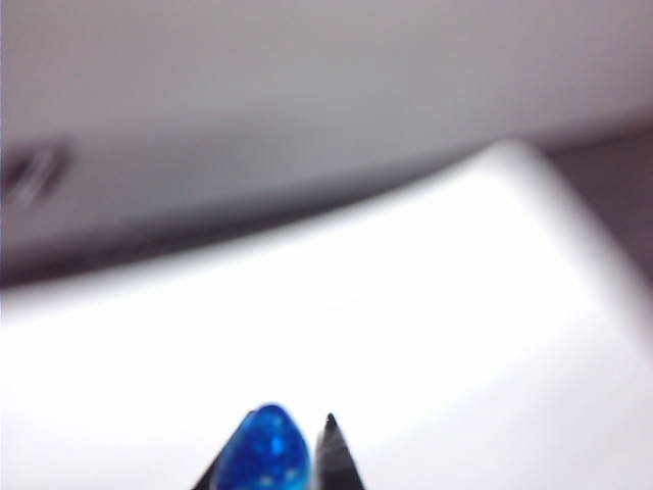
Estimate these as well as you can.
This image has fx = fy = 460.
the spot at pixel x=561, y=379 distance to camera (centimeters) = 47.3
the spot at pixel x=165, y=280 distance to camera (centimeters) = 37.7
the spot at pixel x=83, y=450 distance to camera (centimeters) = 30.0
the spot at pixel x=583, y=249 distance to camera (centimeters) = 60.5
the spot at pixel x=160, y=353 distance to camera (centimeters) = 34.7
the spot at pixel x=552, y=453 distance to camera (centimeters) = 42.2
